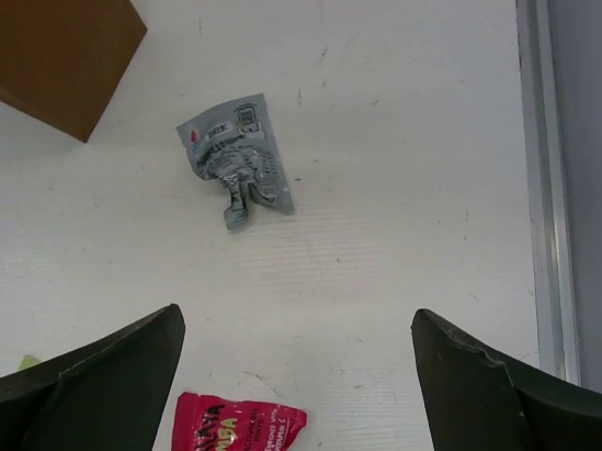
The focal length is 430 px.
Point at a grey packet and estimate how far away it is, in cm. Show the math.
Position in the image: (238, 159)
Edge pixels: (217, 105), (248, 204)
Apparent size = √((248 − 217)² + (204 − 105)²) = 104 px
Real size ≈ 7.7 cm
Distance from the camera = focal length × real size ÷ apparent size = 430 × 7.7 ÷ 104 = 31.8 cm
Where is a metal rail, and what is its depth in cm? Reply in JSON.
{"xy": [540, 165], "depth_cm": 35.6}
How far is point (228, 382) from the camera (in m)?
0.343
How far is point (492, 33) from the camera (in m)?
0.361
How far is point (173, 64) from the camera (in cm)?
35.6
